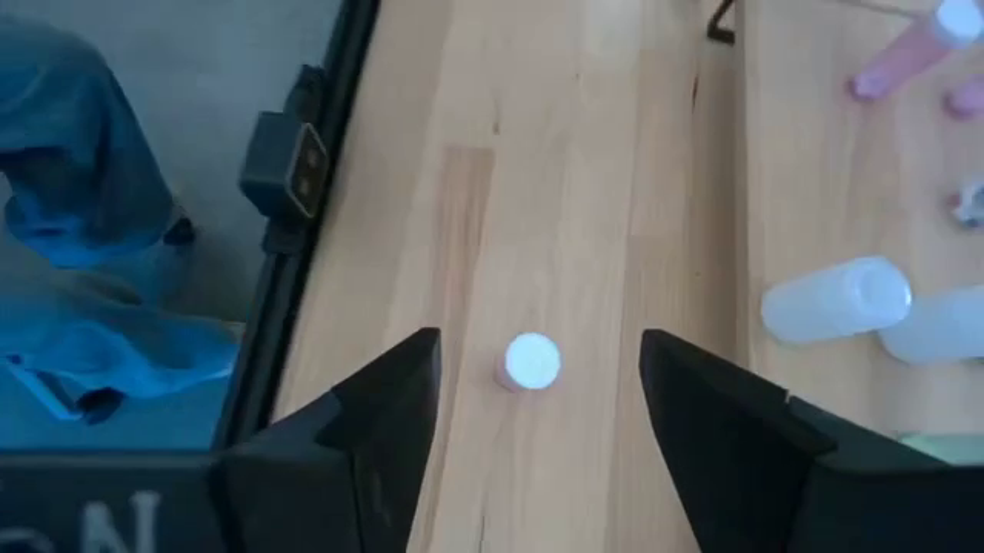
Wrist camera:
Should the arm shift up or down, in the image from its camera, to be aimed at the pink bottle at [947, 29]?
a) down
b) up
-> b
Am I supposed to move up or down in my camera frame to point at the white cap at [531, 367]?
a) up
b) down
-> b
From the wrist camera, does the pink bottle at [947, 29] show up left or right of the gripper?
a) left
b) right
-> b
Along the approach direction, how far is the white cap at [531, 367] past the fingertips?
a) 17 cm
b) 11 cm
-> b
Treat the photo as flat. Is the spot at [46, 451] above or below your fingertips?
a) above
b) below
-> b
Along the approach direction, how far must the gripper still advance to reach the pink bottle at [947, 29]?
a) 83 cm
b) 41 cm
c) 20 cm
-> c
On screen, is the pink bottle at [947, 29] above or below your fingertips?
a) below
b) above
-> b
